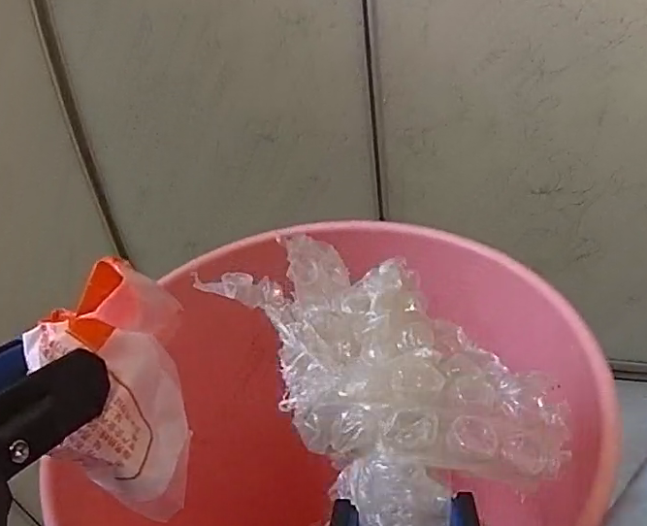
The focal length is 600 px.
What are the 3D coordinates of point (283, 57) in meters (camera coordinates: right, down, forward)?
(-0.045, -0.214, 0.598)

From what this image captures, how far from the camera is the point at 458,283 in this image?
11.15 inches

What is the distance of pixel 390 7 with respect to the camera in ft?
1.76

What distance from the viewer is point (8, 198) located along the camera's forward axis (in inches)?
24.17

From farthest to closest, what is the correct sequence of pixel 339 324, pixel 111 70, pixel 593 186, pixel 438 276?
pixel 111 70
pixel 593 186
pixel 438 276
pixel 339 324

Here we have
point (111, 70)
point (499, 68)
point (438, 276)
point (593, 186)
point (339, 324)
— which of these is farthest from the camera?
point (111, 70)

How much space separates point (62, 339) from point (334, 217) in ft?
1.86

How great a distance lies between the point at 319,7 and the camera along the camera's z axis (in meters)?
0.55

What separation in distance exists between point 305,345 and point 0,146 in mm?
594

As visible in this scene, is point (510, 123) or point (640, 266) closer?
point (510, 123)

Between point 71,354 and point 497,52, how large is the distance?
505 millimetres

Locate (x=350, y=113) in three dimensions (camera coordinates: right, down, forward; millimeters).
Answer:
(26, -159, 619)

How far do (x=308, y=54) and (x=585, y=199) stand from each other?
32.9 centimetres

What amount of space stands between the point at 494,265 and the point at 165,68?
0.50 meters

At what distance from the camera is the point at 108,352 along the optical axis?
0.16m

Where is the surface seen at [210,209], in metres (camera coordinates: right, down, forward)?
(-0.142, -0.070, 0.749)

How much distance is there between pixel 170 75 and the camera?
642 millimetres

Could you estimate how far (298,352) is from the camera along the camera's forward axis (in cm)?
14.5

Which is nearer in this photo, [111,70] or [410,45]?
[410,45]

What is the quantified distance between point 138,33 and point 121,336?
1.811 feet

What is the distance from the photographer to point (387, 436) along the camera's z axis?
0.12 m

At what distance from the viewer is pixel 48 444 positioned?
0.12 meters

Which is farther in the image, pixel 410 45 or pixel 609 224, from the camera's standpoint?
pixel 609 224
